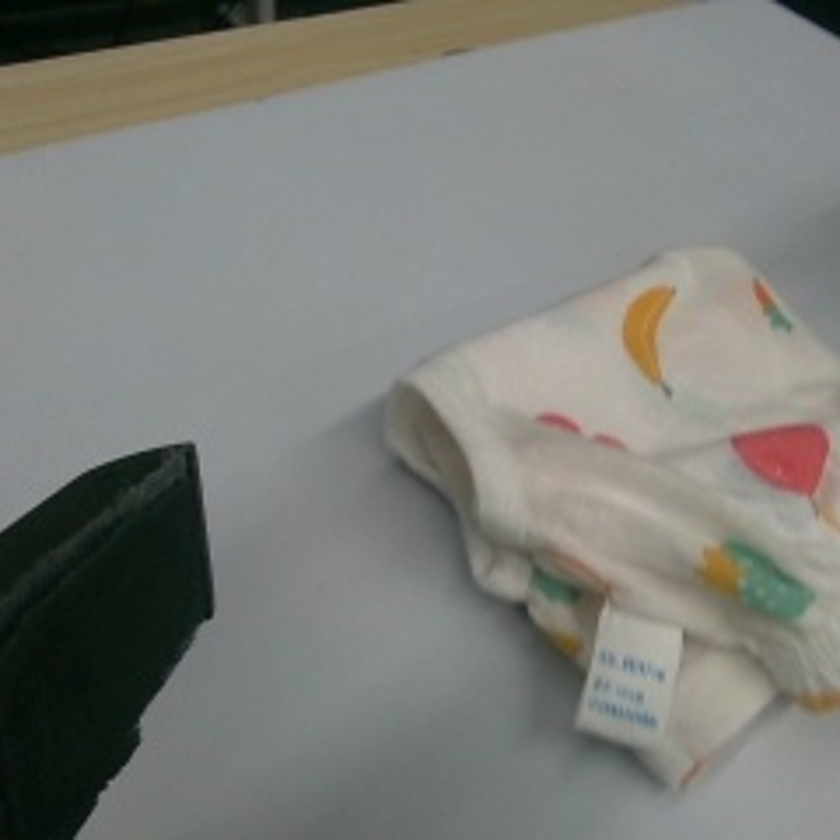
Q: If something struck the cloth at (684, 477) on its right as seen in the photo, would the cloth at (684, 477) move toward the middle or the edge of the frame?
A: the middle
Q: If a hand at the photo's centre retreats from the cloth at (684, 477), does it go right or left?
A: left
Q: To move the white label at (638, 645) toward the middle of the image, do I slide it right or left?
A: left
